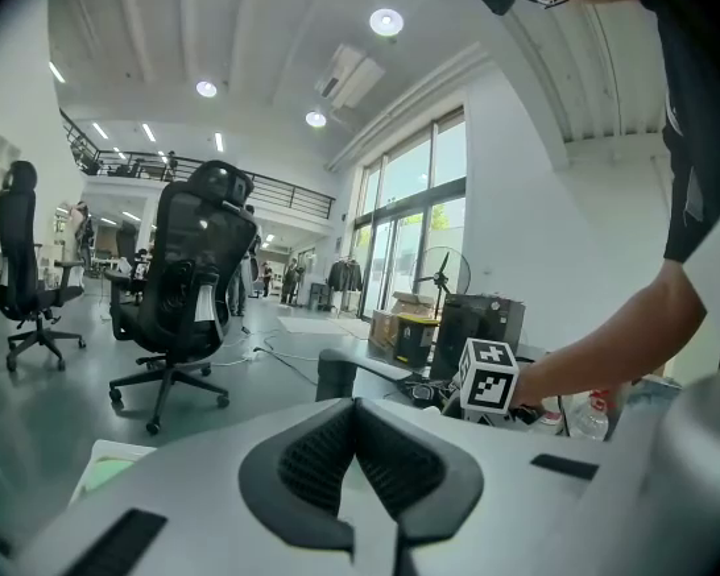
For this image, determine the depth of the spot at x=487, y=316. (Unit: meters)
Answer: Estimated at 1.53m.
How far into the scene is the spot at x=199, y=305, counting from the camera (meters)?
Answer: Somewhere near 0.71m.
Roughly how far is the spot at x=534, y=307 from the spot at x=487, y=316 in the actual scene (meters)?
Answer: Just about 0.92m.
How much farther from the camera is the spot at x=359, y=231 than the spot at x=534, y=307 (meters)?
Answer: The spot at x=359, y=231 sits 4.30m further back.
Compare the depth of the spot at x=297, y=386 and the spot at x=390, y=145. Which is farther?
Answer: That's the spot at x=390, y=145.
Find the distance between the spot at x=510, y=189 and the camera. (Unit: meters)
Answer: Estimated at 2.16m.
